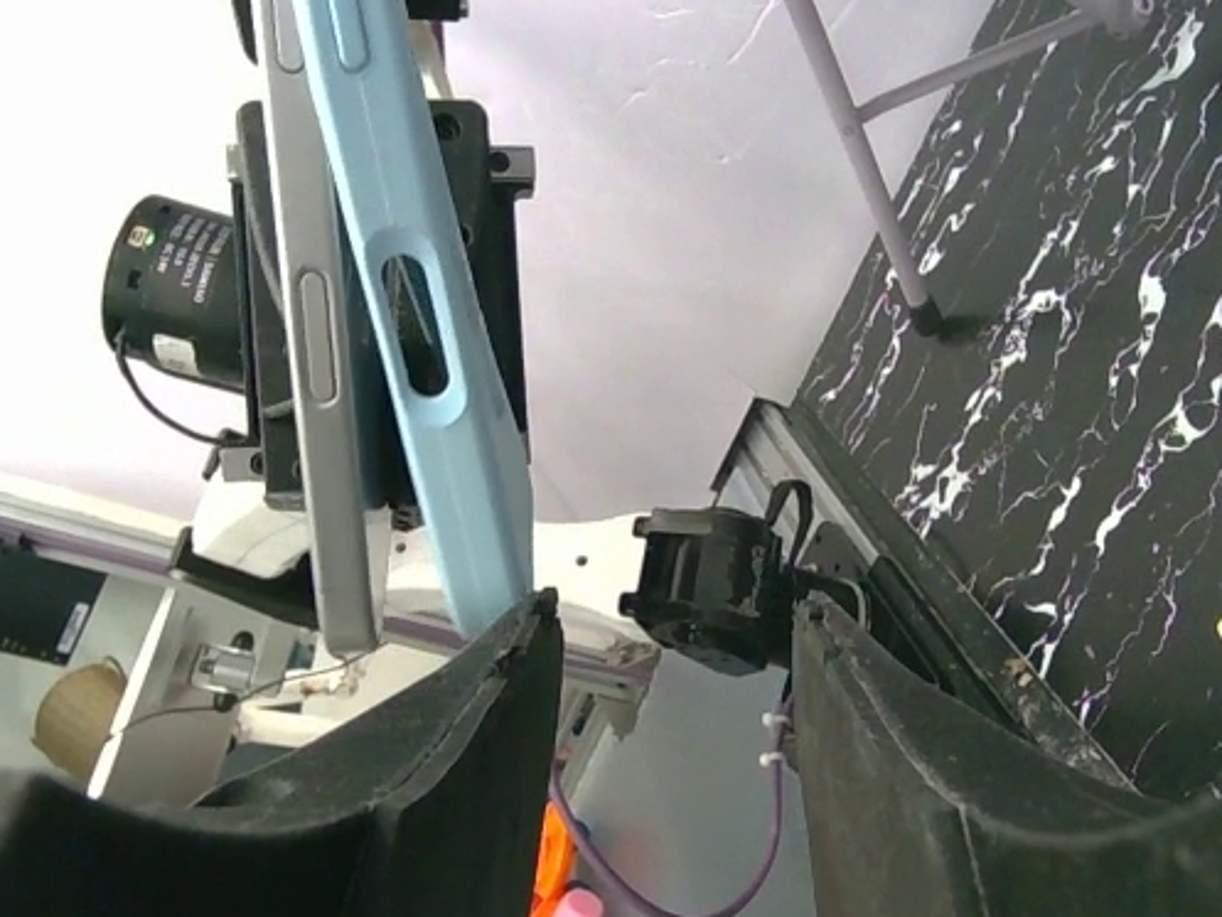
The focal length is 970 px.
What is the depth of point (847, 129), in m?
0.52
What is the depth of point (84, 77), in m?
0.66
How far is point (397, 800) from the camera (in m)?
0.07
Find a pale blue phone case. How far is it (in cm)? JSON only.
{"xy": [463, 441], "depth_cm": 12.8}
